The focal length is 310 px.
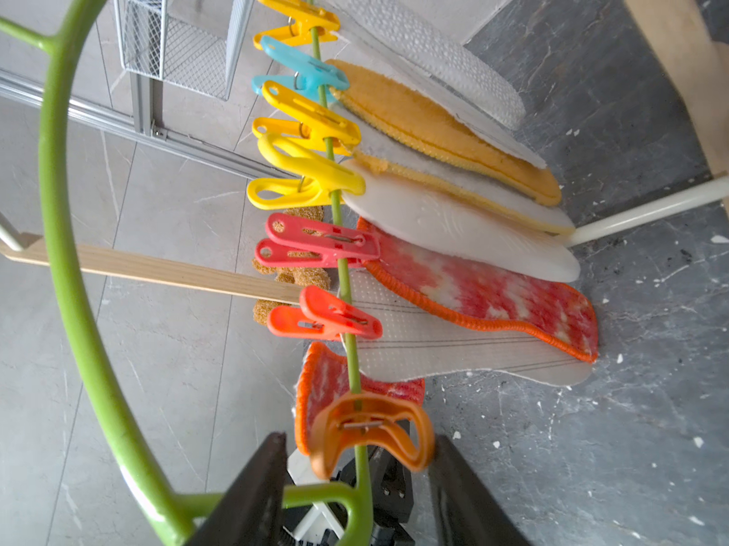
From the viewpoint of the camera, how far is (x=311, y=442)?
3.63 inches

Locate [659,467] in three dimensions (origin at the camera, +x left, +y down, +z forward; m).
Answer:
(-0.220, 0.136, 0.231)

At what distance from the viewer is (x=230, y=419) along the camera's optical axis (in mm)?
714

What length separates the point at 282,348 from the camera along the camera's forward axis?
80.4cm

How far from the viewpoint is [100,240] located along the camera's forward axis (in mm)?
635

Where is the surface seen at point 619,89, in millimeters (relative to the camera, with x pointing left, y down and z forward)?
(-237, -159, 288)

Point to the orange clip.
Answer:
(412, 439)

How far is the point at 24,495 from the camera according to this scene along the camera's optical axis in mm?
521

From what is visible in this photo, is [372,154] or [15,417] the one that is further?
[15,417]

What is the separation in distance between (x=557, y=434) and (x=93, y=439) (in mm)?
775

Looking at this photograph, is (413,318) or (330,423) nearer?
(330,423)

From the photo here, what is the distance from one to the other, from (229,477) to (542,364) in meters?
0.746

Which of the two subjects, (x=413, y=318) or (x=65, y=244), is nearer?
(x=65, y=244)

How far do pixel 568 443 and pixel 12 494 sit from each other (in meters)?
0.850

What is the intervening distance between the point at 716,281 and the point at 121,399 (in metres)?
0.345

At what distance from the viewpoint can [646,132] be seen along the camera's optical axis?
0.877ft

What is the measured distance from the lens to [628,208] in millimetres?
269

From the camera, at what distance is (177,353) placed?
677 mm
